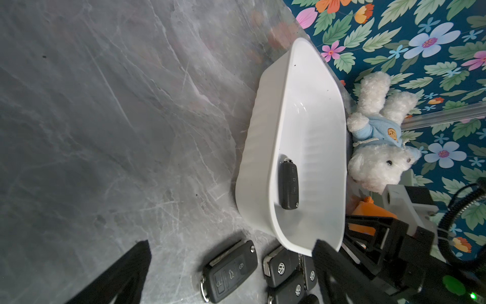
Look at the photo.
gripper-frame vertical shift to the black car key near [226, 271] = 8 cm down
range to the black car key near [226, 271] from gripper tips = 9 cm
